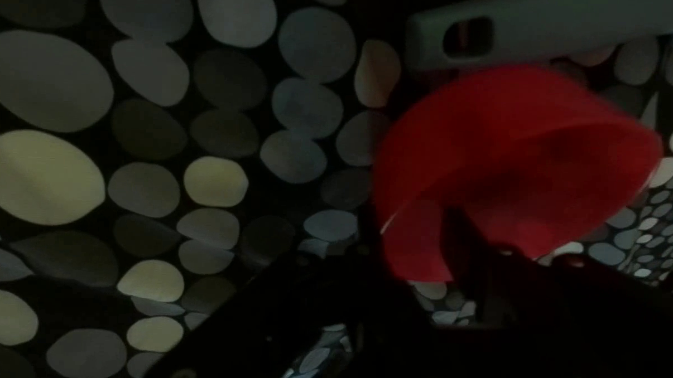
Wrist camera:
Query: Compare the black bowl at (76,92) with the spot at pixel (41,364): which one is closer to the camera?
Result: I can't see the black bowl here.
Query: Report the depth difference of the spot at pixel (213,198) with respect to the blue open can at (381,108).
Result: This photo doesn't show any blue open can.
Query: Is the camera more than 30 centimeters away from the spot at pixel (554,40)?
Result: No
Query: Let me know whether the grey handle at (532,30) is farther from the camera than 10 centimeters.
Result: Yes
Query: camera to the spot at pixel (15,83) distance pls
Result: Approximately 15.8 centimeters
